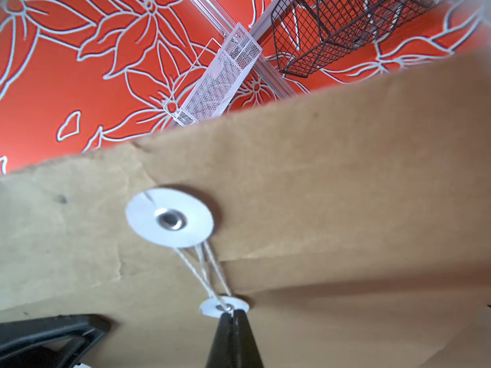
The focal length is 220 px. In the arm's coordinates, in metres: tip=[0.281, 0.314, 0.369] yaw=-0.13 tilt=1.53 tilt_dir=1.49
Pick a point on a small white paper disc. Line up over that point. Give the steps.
Small white paper disc: at (209, 308)
Where the gripper would land: (235, 323)
Error right in the picture ~ -0.020 m
Error up in the picture ~ 0.017 m
Picture right, in the arm's axes = (cos(yaw), sin(yaw)) = (cos(-0.13), sin(-0.13)) = (0.992, -0.130)
Picture up, in the arm's axes = (-sin(yaw), cos(yaw)) = (0.130, 0.992)
Move = error right * picture right + error up * picture up = -0.020 * (0.992, -0.130) + 0.017 * (0.130, 0.992) = (-0.018, 0.019) m
New position = tip + move = (0.281, 0.314) + (-0.018, 0.019) = (0.263, 0.333) m
Length of the move = sqrt((-0.018)**2 + 0.019**2) = 0.026 m
Lined up before the move (within 0.02 m)? 0.026 >= 0.02, so no
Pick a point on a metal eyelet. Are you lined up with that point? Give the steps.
Metal eyelet: at (169, 219)
Where the gripper would land: (235, 323)
Error right in the picture ~ 0.022 m (measured in the arm's xy plane; from this camera angle, the point appears left of the landing spot)
Error up in the picture ~ 0.004 m
Picture right, in the arm's axes = (cos(yaw), sin(yaw)) = (cos(-0.13), sin(-0.13)) = (0.992, -0.130)
Picture up, in the arm's axes = (-sin(yaw), cos(yaw)) = (0.130, 0.992)
Move = error right * picture right + error up * picture up = 0.022 * (0.992, -0.130) + 0.004 * (0.130, 0.992) = (0.022, 0.001) m
New position = tip + move = (0.281, 0.314) + (0.022, 0.001) = (0.303, 0.315) m
Length of the move = sqrt(0.022**2 + 0.001**2) = 0.022 m
Lined up (within 0.02 m)? 0.022 >= 0.02, so no
